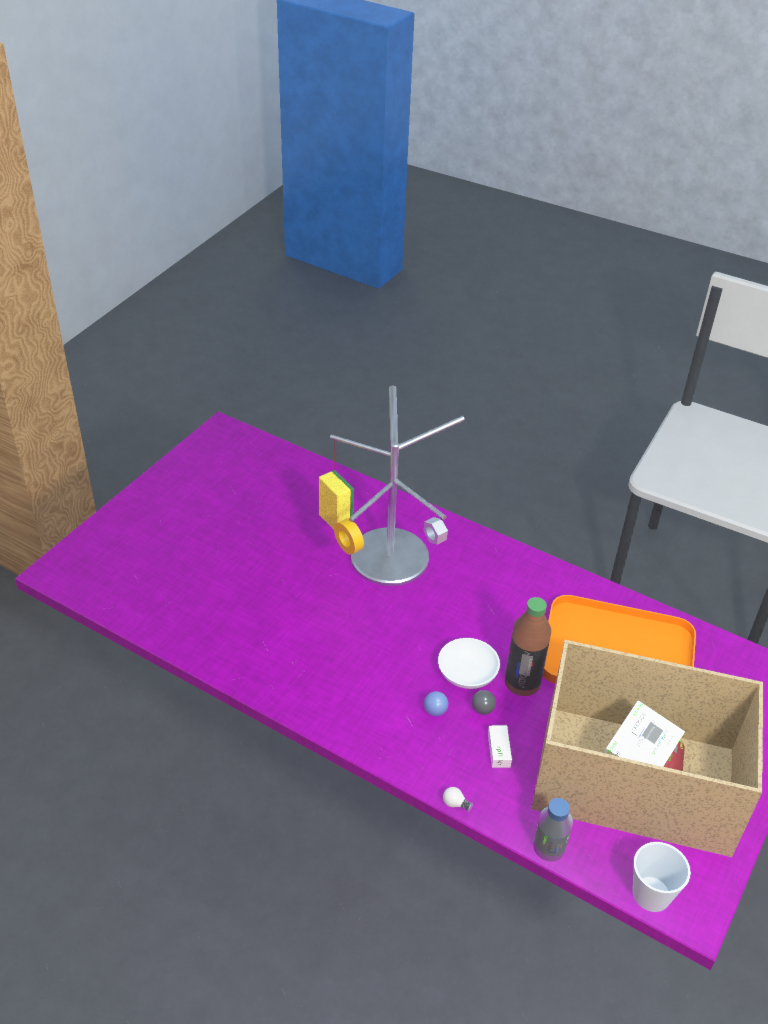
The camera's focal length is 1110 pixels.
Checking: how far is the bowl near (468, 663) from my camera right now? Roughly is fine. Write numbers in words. One hundred eighty-nine centimetres
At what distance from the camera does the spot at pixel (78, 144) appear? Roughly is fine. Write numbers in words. Three hundred sixty-one centimetres
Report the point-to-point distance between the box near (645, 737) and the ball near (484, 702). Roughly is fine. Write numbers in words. Twenty-six centimetres
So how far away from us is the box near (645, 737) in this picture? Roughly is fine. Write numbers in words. One hundred sixty-seven centimetres
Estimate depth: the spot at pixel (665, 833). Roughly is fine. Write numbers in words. One hundred sixty-five centimetres
